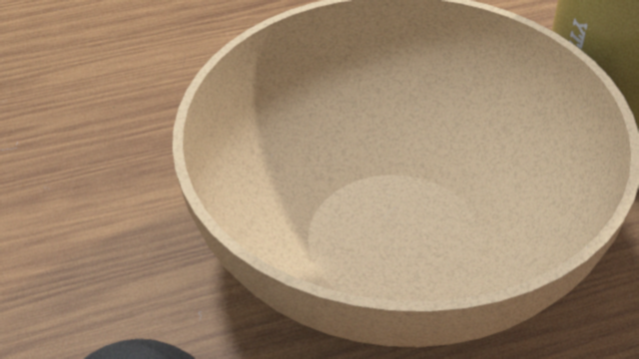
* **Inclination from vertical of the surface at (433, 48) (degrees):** 21
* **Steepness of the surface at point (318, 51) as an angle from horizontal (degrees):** 69
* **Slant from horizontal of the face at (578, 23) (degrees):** 90
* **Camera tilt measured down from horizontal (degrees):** 46
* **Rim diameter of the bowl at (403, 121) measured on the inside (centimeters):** 12.1
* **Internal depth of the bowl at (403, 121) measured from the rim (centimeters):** 4.9
